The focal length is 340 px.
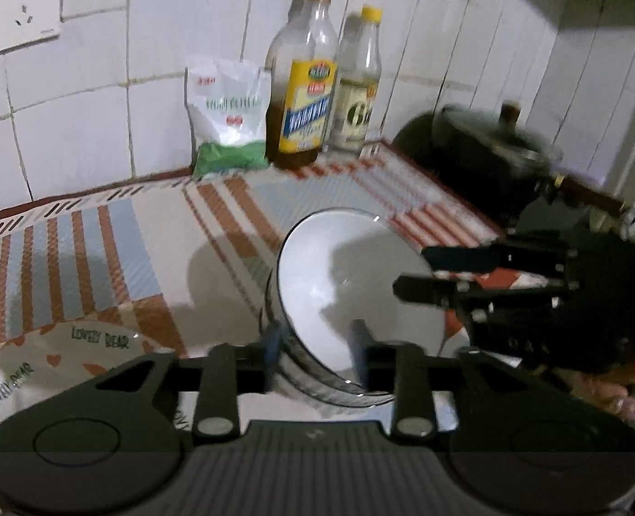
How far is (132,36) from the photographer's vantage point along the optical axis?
27.6 cm

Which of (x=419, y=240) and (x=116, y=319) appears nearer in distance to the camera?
(x=116, y=319)

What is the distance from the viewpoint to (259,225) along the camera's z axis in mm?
372

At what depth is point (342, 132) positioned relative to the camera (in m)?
0.484

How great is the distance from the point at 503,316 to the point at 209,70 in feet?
1.323

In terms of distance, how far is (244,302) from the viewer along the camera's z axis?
292 millimetres

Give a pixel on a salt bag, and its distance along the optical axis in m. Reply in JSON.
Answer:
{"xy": [227, 117], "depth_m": 0.393}

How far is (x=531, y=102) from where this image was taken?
0.923 m

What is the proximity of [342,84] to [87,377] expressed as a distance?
18.11 inches

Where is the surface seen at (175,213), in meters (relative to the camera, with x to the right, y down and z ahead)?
(-0.159, -0.050, 0.357)

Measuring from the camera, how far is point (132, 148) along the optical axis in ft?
1.222

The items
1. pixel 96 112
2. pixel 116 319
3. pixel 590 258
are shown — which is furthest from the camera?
pixel 96 112

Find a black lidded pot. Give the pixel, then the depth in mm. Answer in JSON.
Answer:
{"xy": [482, 148], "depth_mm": 487}

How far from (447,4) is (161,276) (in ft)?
2.143

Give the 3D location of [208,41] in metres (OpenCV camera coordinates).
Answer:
(-0.131, -0.261, 0.335)

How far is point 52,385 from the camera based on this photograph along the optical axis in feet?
0.553

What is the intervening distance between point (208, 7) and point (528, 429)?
1.454ft

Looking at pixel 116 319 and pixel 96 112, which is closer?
pixel 116 319

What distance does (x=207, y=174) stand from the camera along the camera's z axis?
0.420m
